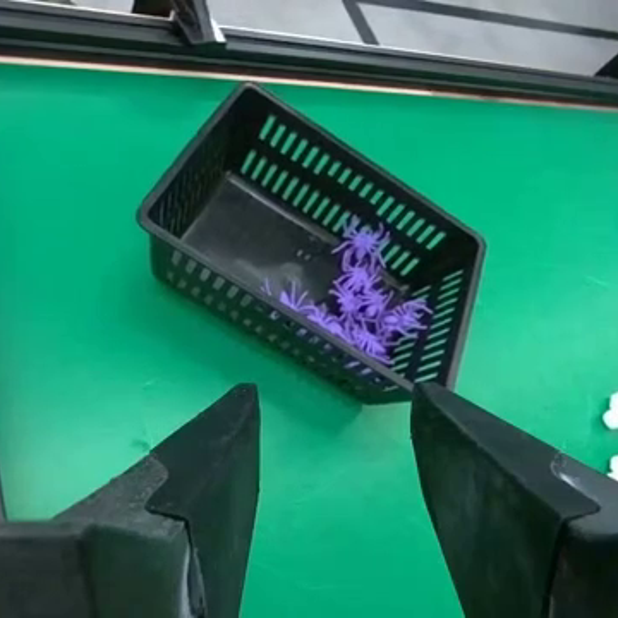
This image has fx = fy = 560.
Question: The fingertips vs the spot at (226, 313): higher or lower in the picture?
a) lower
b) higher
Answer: a

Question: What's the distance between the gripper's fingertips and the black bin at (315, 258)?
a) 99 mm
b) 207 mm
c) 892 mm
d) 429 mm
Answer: b

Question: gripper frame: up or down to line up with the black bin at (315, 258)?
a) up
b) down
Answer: b

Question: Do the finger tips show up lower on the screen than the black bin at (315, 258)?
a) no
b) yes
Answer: b

